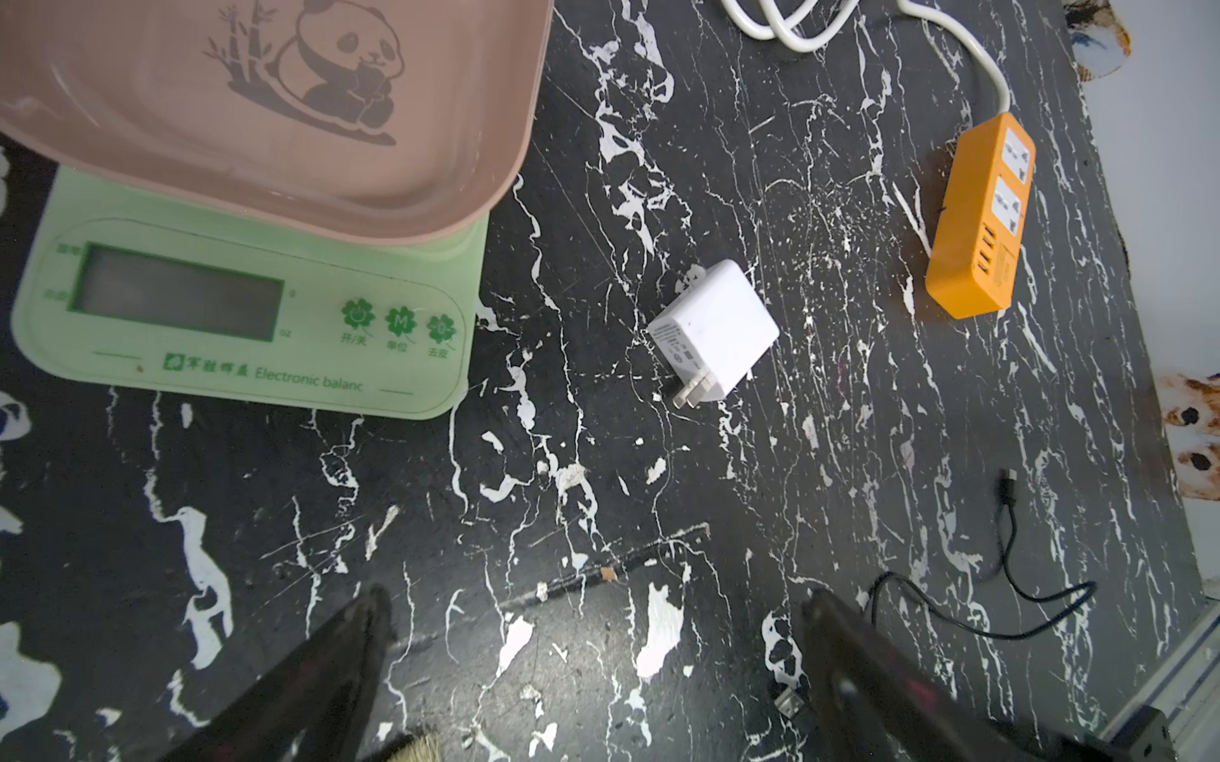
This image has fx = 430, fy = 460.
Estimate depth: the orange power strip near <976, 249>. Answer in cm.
30.6 cm
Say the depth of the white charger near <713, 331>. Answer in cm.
21.4 cm
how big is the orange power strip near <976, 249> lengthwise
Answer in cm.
15.8 cm
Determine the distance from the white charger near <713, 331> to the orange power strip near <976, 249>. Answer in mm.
241 mm
